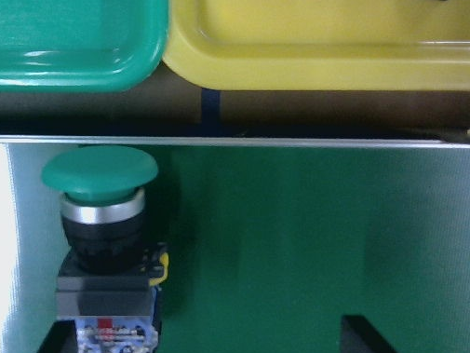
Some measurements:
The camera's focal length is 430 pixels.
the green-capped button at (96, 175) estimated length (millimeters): 38
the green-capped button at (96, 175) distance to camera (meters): 0.14
